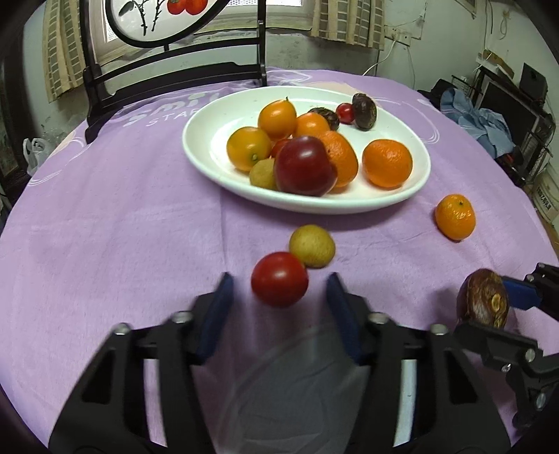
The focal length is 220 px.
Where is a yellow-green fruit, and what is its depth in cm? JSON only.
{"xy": [312, 246], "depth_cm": 11.9}
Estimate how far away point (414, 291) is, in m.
0.120
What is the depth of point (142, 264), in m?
0.124
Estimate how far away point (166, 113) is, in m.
0.268
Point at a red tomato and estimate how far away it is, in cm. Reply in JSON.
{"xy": [279, 279], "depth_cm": 10.1}
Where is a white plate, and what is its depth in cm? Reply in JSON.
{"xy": [209, 115], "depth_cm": 21.9}
